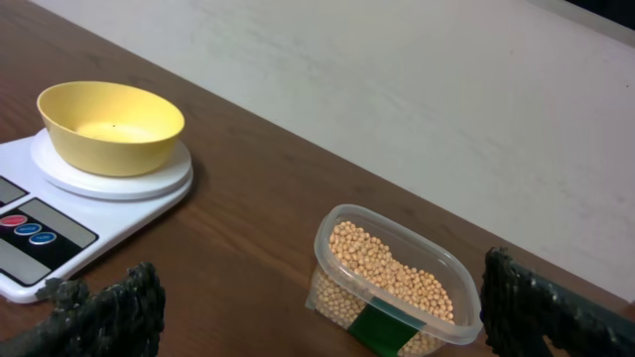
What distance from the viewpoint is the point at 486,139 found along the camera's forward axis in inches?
21.53

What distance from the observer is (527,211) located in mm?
578

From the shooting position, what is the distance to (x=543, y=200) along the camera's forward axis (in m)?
0.563

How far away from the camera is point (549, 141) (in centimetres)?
52.3

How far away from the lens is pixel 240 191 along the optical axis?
41.7 cm

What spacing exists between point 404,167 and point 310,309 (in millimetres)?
376

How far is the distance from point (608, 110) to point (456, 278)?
0.398m

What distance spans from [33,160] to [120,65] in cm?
40.0

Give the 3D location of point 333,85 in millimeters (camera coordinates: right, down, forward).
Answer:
(35, -164, 581)

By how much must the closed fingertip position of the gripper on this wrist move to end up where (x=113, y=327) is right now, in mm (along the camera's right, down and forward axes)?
(-47, 1, -20)

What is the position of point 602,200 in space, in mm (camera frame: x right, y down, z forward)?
(487, 41, 539)

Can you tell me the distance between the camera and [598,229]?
0.558 metres

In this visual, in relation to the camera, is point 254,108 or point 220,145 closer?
point 220,145

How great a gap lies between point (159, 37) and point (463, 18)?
557 mm

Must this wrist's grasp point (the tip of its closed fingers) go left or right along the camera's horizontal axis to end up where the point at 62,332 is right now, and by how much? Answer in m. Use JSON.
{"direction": "left", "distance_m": 0.050}

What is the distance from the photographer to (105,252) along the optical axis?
0.895 feet

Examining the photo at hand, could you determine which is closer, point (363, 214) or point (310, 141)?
point (363, 214)

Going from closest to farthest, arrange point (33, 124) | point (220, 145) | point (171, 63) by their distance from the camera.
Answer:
point (33, 124) < point (220, 145) < point (171, 63)

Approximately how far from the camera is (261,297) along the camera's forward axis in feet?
0.968

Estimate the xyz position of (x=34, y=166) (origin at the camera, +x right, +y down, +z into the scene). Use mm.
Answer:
(-252, -10, 287)

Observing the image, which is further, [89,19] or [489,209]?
[89,19]

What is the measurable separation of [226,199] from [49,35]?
1.780 feet

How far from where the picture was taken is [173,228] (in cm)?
32.4

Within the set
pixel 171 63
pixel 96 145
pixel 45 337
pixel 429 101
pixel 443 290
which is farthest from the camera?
pixel 171 63

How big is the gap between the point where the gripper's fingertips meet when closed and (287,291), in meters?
0.231

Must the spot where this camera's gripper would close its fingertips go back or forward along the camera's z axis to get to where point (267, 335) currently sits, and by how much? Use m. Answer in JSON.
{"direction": "forward", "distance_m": 0.171}

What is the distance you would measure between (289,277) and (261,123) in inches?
14.63
